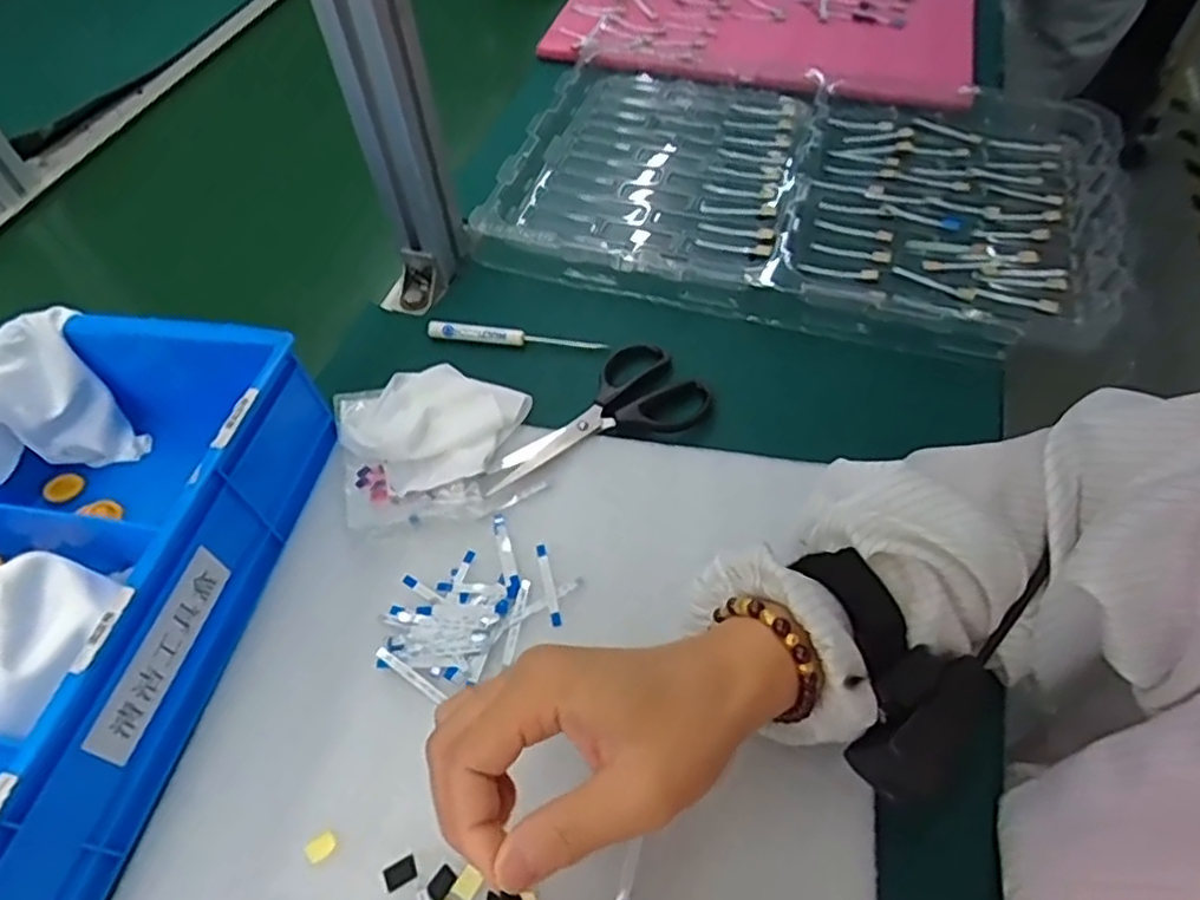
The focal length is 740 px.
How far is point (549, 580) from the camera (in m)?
0.409
